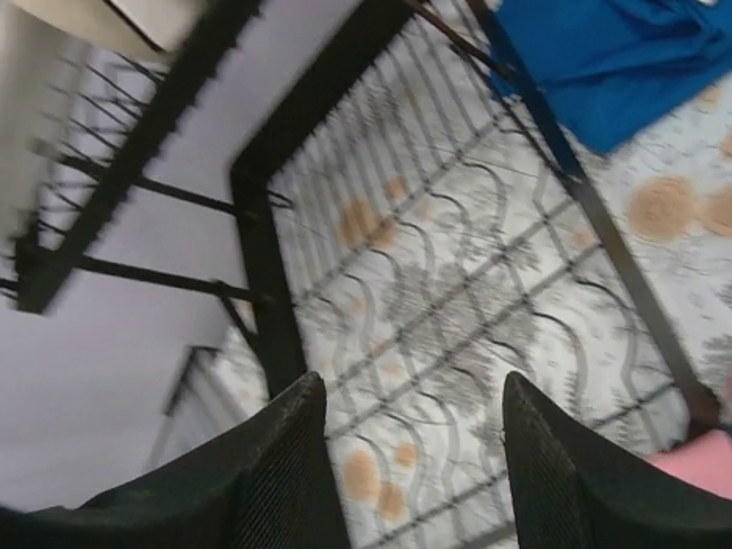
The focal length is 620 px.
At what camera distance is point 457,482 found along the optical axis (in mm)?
417

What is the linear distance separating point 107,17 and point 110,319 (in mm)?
471

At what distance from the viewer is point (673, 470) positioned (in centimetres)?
24.0

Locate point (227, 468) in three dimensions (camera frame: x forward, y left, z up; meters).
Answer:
(0.088, 0.020, -0.028)

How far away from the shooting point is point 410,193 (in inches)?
20.08

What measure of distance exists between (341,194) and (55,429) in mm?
413

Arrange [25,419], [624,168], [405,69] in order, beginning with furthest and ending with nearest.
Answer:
1. [25,419]
2. [405,69]
3. [624,168]

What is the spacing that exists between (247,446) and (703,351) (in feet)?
0.970

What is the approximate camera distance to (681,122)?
350 mm

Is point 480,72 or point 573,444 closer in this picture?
point 573,444

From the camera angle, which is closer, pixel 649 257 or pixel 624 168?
pixel 649 257

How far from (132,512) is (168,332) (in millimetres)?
669

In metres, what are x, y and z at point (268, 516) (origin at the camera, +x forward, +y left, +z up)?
(0.091, 0.014, -0.036)

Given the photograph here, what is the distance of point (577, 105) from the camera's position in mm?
390

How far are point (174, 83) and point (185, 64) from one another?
0.036 ft

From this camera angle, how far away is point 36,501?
2.332 feet

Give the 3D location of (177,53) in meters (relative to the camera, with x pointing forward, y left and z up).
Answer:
(0.267, 0.078, 0.091)

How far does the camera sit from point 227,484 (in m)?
0.081

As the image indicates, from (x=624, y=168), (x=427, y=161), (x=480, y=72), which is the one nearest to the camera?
(x=624, y=168)

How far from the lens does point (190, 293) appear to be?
69.7 cm

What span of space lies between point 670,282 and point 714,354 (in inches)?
1.87

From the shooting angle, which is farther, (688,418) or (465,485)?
(465,485)

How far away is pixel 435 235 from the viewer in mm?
481
